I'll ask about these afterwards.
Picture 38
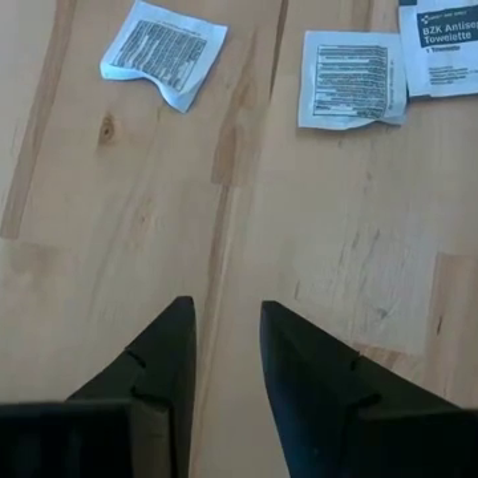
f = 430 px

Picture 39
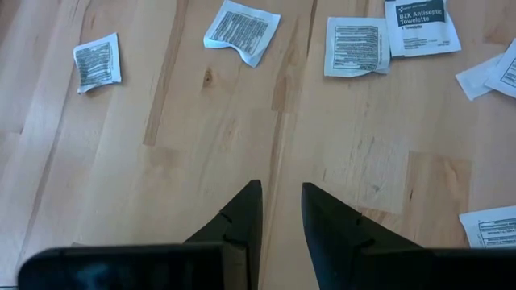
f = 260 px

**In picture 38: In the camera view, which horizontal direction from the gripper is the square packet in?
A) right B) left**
B

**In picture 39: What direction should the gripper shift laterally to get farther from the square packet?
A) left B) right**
A

